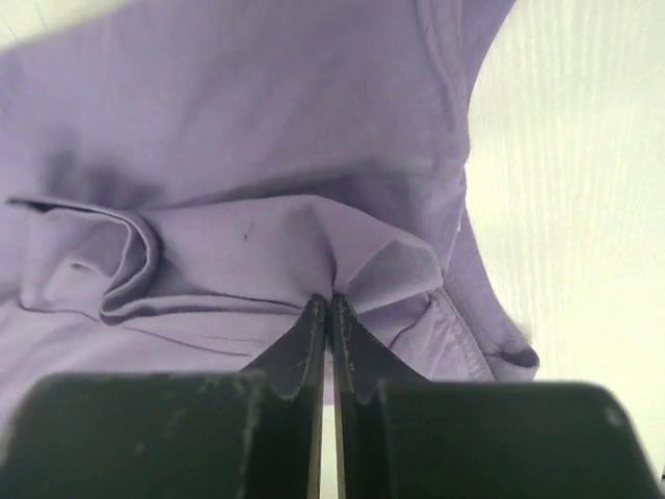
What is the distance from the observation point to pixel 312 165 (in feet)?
0.528

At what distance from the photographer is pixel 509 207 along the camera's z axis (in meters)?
0.175

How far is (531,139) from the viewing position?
159 millimetres

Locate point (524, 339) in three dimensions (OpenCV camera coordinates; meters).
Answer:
(0.100, 0.044, 0.211)

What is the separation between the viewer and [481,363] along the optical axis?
0.677 ft

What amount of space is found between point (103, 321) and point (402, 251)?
0.497ft

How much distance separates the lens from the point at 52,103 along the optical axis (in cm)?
16.5

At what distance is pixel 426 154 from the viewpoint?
154mm

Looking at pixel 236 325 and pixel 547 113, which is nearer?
pixel 547 113

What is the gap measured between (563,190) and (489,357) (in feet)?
0.299

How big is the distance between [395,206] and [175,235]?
0.096 metres

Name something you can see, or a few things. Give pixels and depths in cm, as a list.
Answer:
- lavender shirt (260, 125): 15.7 cm

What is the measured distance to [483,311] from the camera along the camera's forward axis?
0.201 m

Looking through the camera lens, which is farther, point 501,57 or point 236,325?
point 236,325

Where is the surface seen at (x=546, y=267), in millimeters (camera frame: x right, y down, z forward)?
(100, 6, 190)

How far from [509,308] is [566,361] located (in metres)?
0.052

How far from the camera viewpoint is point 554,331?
20.9 cm

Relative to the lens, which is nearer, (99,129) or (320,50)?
(320,50)
